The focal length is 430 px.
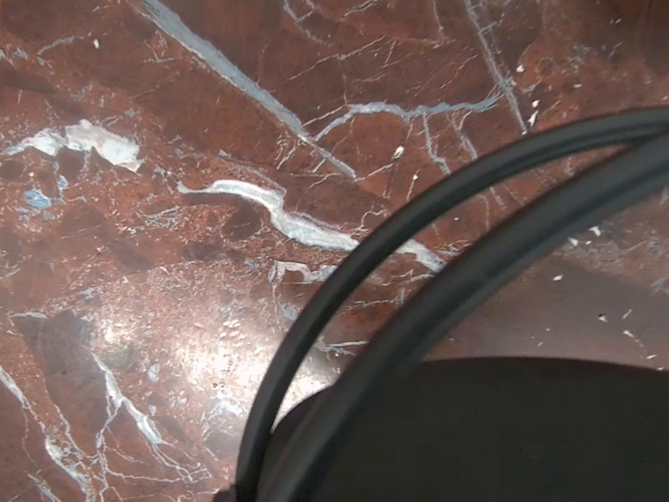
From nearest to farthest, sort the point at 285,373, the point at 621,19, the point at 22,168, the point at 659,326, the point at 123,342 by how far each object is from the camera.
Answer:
the point at 285,373 < the point at 22,168 < the point at 123,342 < the point at 621,19 < the point at 659,326

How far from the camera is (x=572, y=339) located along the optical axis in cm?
24.2

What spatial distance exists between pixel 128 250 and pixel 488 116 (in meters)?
0.168

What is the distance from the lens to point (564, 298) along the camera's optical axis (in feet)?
0.772

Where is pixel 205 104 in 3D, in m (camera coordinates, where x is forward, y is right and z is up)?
(0.177, -0.055, 0.057)

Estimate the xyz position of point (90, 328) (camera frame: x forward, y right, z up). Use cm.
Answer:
(18.3, -11.5, -3.4)

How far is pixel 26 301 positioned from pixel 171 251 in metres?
0.071

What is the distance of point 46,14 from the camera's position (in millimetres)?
156

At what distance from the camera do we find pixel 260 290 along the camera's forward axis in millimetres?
198

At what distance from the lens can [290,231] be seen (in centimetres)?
19.6

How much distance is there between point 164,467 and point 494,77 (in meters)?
0.231

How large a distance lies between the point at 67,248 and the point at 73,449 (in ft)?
0.321

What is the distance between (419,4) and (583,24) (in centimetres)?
7.1

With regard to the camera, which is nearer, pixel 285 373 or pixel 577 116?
pixel 285 373

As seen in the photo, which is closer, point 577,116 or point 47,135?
point 47,135

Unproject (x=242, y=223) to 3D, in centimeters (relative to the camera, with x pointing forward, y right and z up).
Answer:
(19.0, -4.3, 1.1)

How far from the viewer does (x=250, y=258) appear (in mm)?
194

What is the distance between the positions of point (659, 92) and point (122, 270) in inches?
9.78

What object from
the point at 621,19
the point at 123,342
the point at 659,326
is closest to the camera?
the point at 123,342

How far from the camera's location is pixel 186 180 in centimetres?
18.1

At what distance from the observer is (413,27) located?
191 mm

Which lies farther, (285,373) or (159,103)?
(159,103)

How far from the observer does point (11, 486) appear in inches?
7.43
